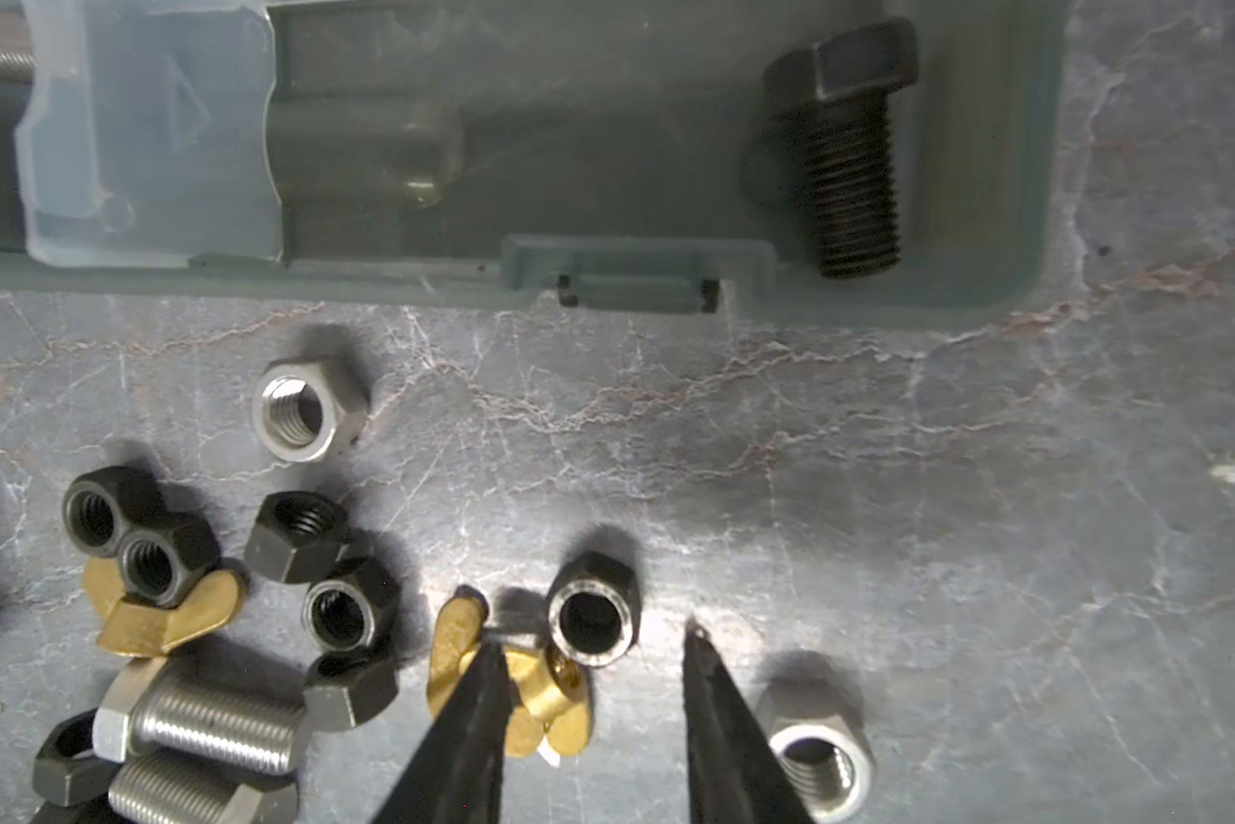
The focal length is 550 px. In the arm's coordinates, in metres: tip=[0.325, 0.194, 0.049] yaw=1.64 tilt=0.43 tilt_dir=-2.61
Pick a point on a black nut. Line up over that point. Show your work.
Black nut: at (594, 618)
Where the gripper would land: (630, 592)
Gap right in the image ≈ -0.010 m
Gap up in the image ≈ -0.011 m
Image right, in the arm's axes = (cos(yaw), sin(yaw)) = (cos(1.64), sin(1.64)) = (-0.069, 0.998)
Image up, in the arm's axes = (-sin(yaw), cos(yaw)) = (-0.998, -0.069)
Move = gap right · image right + gap up · image up = -0.010 · (-0.069, 0.998) + (-0.011) · (-0.998, -0.069) = (0.012, -0.009) m
Target = tip + move = (0.325, 0.194) + (0.012, -0.009) = (0.337, 0.185) m
Length of the move = √(0.012² + (-0.009)²) = 0.015 m
Already lined up (within 0.02 m)? 0.015 < 0.02, so yes
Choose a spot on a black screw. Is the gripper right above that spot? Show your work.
Black screw: at (840, 147)
Where the gripper would land: (630, 592)
Gap right in the image ≈ 0.039 m
Gap up in the image ≈ 0.089 m
Image right, in the arm's axes = (cos(yaw), sin(yaw)) = (cos(1.64), sin(1.64)) = (-0.069, 0.998)
Image up, in the arm's axes = (-sin(yaw), cos(yaw)) = (-0.998, -0.069)
Move = gap right · image right + gap up · image up = 0.039 · (-0.069, 0.998) + 0.089 · (-0.998, -0.069) = (-0.092, 0.033) m
Target = tip + move = (0.325, 0.194) + (-0.092, 0.033) = (0.233, 0.227) m
Length of the move = √((-0.092)² + 0.033²) = 0.098 m
Lined up (within 0.02 m)? 0.098 ≥ 0.02, so no
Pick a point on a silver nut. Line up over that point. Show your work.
Silver nut: at (816, 754)
Where the gripper would land: (630, 592)
Gap right in the image ≈ 0.045 m
Gap up in the image ≈ -0.037 m
Image right, in the arm's axes = (cos(yaw), sin(yaw)) = (cos(1.64), sin(1.64)) = (-0.069, 0.998)
Image up, in the arm's axes = (-sin(yaw), cos(yaw)) = (-0.998, -0.069)
Move = gap right · image right + gap up · image up = 0.045 · (-0.069, 0.998) + (-0.037) · (-0.998, -0.069) = (0.034, 0.047) m
Target = tip + move = (0.325, 0.194) + (0.034, 0.047) = (0.359, 0.241) m
Length of the move = √(0.034² + 0.047²) = 0.058 m
Already lined up (within 0.02 m)? 0.058 ≥ 0.02, so no
